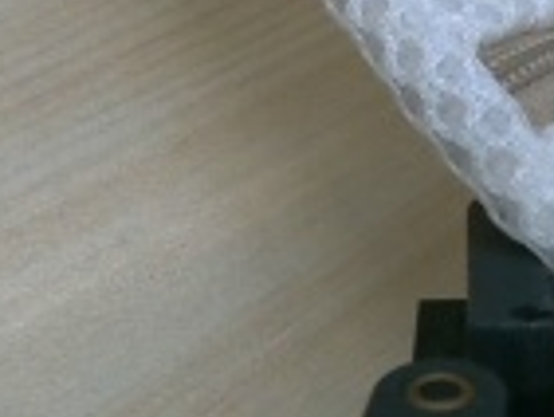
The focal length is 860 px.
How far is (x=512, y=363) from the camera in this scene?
7.4 centimetres

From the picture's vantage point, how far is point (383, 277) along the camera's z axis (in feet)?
0.422

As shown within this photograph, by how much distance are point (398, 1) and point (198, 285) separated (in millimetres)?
52

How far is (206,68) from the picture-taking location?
0.137 meters

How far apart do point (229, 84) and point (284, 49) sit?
0.011 meters

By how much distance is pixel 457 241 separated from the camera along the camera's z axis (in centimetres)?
13.2

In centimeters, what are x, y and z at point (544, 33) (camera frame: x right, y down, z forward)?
(3.7, -2.5, 11.6)

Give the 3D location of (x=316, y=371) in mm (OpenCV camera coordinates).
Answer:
(6, 23, 122)

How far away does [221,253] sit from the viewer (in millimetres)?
127

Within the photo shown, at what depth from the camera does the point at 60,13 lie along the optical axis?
137mm

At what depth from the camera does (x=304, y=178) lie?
0.133 meters

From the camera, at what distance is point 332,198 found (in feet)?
0.434

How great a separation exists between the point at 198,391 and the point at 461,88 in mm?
56

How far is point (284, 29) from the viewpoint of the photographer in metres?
0.142

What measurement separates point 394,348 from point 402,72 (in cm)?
4.9

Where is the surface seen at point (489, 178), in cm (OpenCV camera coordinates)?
(2.2, -0.3, 8.7)
